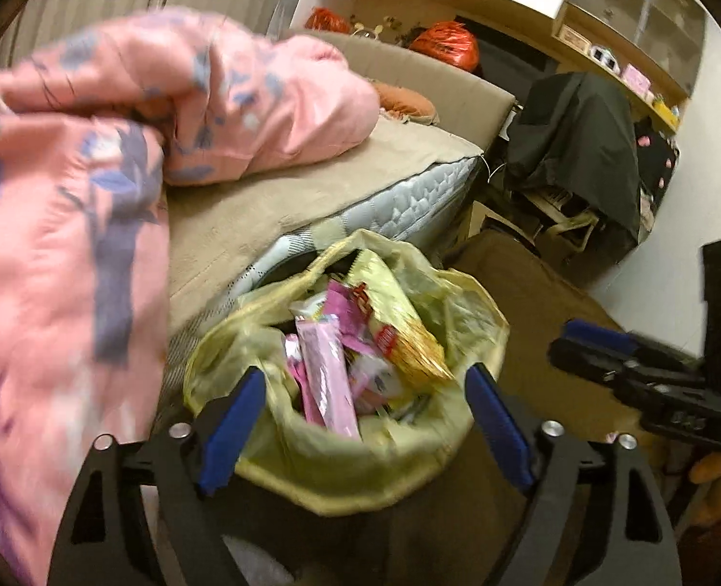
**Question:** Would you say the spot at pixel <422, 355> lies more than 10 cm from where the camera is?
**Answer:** Yes

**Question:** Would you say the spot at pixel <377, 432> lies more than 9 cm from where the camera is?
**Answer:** Yes

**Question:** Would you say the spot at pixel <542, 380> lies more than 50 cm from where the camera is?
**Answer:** No

